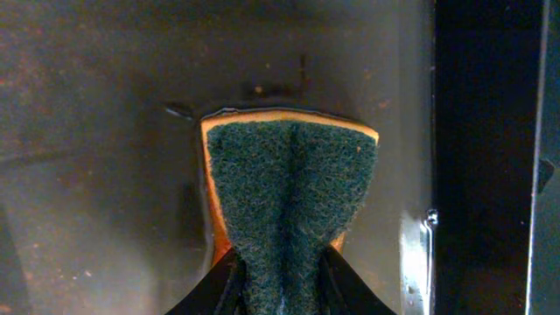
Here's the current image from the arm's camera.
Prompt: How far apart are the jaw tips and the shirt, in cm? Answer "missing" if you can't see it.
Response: missing

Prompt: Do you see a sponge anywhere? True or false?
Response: true

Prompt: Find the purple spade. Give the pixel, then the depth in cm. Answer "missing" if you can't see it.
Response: missing

